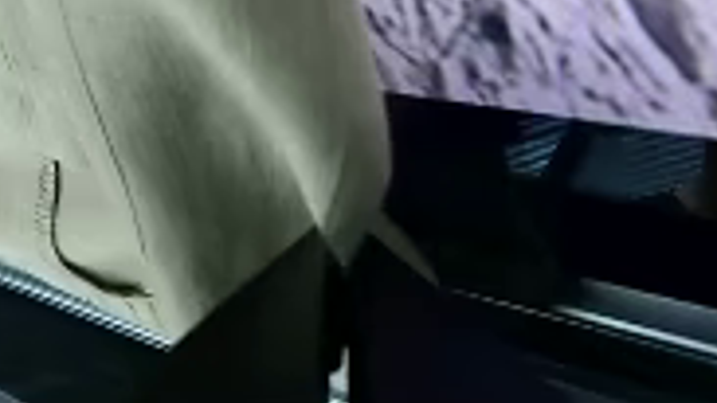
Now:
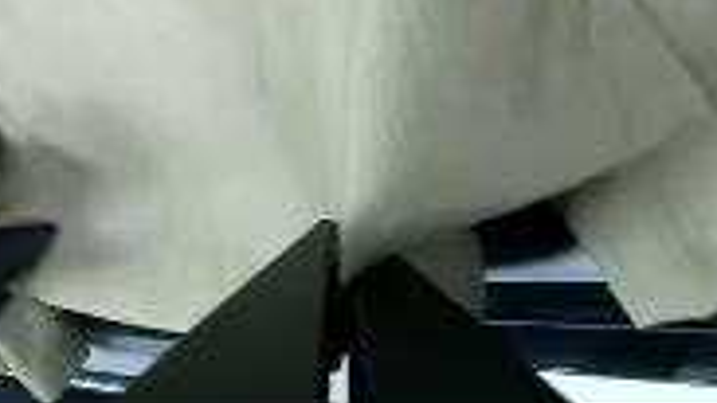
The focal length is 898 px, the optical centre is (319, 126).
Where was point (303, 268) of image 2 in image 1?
on the gripper
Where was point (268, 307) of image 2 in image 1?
on the gripper
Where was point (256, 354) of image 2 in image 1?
on the gripper
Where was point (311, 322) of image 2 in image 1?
on the gripper
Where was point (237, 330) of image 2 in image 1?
on the gripper
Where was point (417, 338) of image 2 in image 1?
on the gripper
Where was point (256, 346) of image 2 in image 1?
on the gripper
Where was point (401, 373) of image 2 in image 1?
on the gripper
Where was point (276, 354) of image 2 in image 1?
on the gripper
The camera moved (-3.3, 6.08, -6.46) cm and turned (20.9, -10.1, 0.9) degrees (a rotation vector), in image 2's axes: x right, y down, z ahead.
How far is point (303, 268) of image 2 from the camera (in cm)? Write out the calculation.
Same point in image 1: it moves with the camera, so can't triangulate
Depth by eye ≈ 13.8 cm
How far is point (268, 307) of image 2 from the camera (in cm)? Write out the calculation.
Same point in image 1: it moves with the camera, so can't triangulate
Depth by eye ≈ 12.3 cm
